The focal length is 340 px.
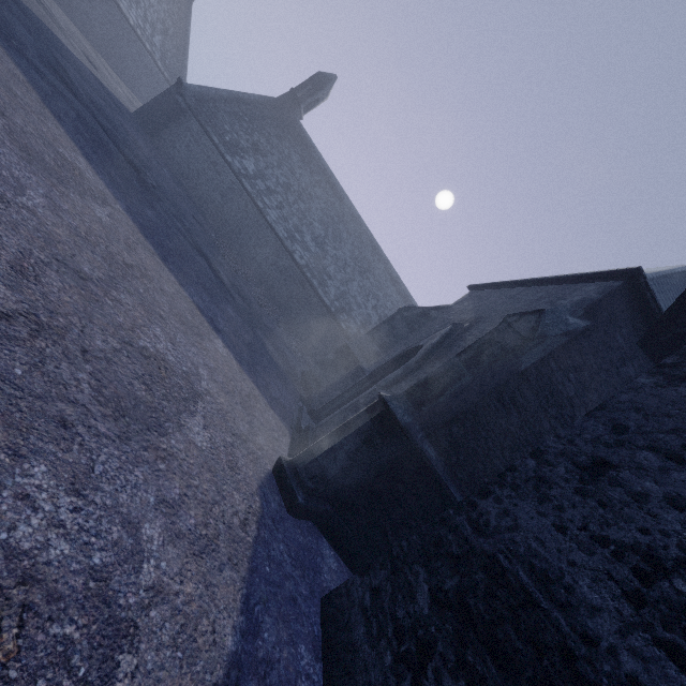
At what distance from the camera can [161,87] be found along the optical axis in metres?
28.4

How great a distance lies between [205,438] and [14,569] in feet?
9.00

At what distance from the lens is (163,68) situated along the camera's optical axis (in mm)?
26969

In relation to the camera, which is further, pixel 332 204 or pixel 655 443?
pixel 332 204

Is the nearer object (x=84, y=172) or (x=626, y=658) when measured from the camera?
(x=626, y=658)

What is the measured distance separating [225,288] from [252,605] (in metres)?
10.3

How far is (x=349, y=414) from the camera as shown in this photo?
8359mm

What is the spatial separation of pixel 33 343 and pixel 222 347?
4.71 metres

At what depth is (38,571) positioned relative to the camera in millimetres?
2066

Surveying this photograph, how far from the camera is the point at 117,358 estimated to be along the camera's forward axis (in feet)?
13.3

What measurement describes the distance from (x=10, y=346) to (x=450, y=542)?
198 inches

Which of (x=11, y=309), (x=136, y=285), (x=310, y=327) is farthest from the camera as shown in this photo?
(x=310, y=327)

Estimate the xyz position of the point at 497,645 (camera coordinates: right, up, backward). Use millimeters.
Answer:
(1382, -2702, -3061)

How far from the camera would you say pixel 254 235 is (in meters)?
20.0

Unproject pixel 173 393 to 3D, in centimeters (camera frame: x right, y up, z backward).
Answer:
(-232, -70, -469)

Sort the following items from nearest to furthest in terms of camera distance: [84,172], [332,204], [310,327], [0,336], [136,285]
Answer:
[0,336] → [136,285] → [84,172] → [310,327] → [332,204]

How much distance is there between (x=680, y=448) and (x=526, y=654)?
2610mm

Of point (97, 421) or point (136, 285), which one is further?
point (136, 285)

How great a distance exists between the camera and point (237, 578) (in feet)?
11.7

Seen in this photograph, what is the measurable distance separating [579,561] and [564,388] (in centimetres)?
431

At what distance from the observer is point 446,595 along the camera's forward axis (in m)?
3.75

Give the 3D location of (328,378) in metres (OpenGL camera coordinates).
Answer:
(-0.55, -1.38, -13.14)

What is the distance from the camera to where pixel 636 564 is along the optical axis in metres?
2.97
